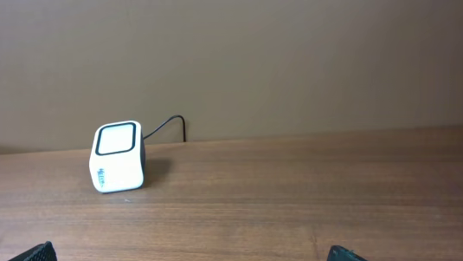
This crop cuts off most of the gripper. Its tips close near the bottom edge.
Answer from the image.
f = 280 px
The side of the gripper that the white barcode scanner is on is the left.
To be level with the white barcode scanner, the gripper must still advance 14.0 inches.
